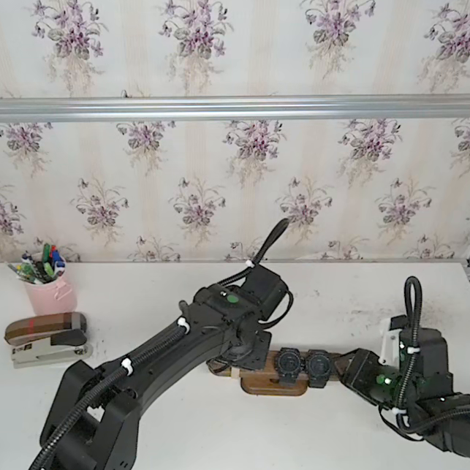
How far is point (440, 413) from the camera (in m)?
0.662
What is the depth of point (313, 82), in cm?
96.3
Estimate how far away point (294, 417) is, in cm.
97.5
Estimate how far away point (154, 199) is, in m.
1.139
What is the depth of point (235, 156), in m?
1.068
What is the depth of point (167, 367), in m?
0.598
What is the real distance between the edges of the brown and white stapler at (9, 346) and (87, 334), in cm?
15.4
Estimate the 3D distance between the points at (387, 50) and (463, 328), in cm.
56.6
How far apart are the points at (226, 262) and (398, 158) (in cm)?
42.9
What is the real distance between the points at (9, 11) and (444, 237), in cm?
98.5
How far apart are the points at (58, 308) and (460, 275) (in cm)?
89.2
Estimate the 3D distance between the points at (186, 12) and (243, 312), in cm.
53.3
